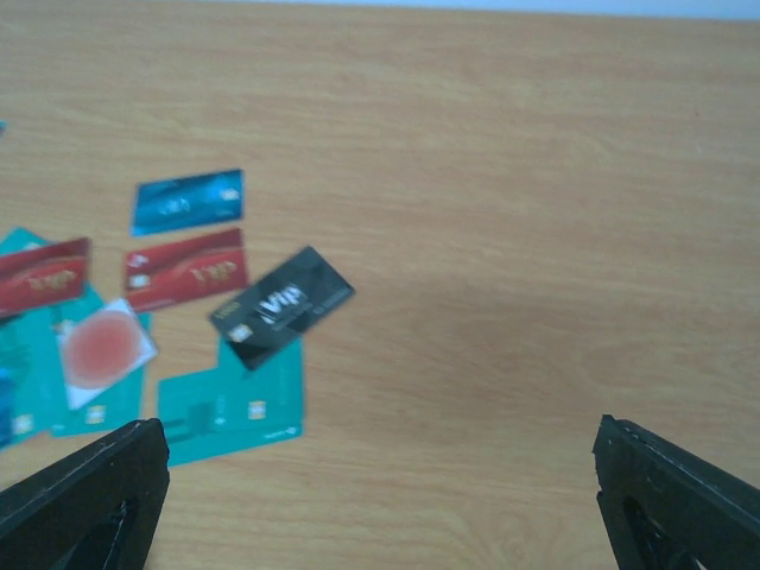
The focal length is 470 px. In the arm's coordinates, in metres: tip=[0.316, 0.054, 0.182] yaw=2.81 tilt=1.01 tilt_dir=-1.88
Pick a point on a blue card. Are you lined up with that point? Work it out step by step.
Blue card: pixel (196, 201)
Going straight down, the gripper lands at: (392, 523)
Error right in the image ≈ -0.148 m
Error up in the image ≈ 0.219 m
Image right, in the arm's axes = (cos(yaw), sin(yaw)) = (cos(2.81), sin(2.81)) = (-0.946, 0.326)
Image up, in the arm's axes = (-sin(yaw), cos(yaw)) = (-0.326, -0.946)
Move = error right × image right + error up × image up = -0.148 × (-0.946, 0.326) + 0.219 × (-0.326, -0.946) = (0.069, -0.255) m
Goal = tip + move = (0.316, 0.054) + (0.069, -0.255) = (0.385, -0.201) m
Length of the move = √(0.069² + (-0.255)²) = 0.264 m
Lined up (within 0.02 m)? 0.264 ≥ 0.02, so no
